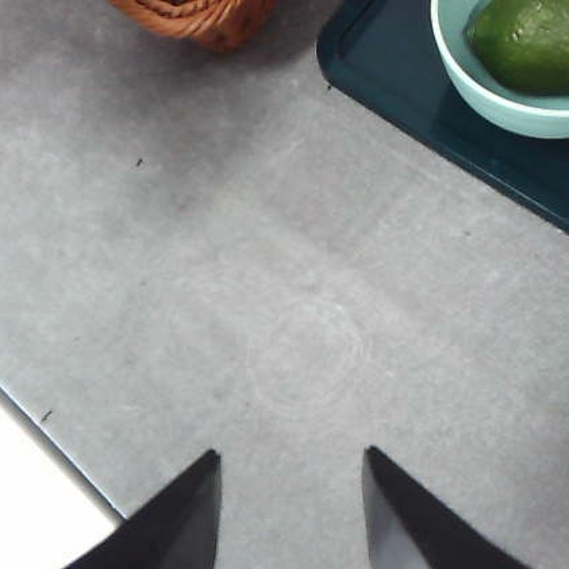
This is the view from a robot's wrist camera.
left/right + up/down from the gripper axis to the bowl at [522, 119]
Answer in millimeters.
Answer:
right: 103 millimeters, then up: 58 millimeters
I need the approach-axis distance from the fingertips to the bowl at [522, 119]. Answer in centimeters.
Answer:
~18.1 centimeters
